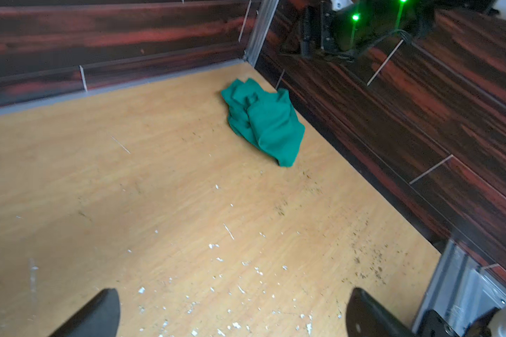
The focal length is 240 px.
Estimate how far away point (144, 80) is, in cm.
60.3
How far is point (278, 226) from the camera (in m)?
0.46
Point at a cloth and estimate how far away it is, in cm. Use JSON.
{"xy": [265, 121], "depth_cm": 54.7}
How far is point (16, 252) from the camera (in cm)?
32.2
